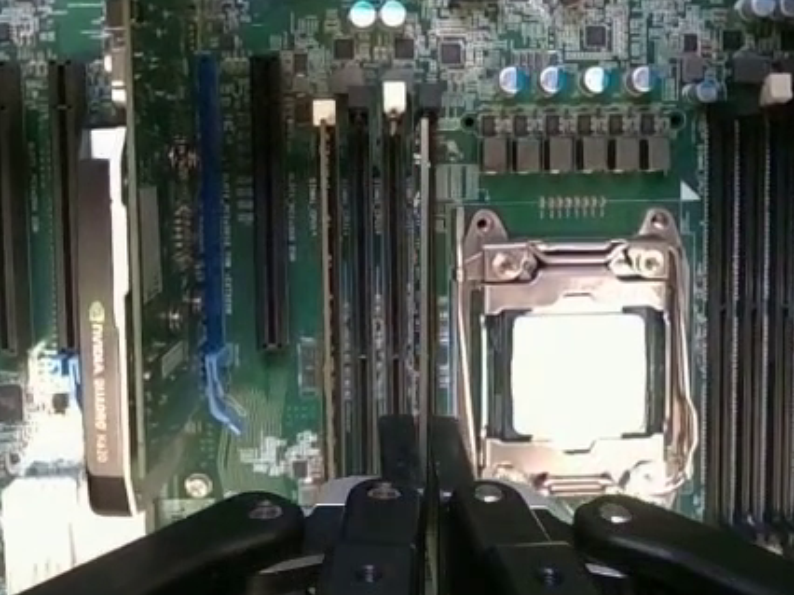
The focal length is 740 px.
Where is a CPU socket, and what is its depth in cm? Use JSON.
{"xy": [578, 409], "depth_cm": 23.1}
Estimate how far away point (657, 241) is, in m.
0.232
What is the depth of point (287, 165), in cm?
23.1
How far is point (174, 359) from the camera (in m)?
0.188
